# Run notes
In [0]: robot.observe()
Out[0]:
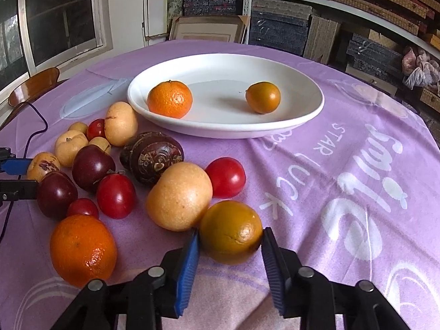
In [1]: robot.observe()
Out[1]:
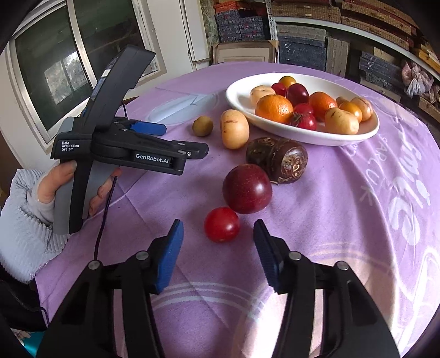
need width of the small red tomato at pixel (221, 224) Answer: 2.8 centimeters
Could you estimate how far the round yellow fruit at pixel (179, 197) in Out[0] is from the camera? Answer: 11.3 centimeters
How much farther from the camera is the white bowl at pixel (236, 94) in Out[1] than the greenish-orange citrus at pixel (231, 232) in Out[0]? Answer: 16.0 centimeters
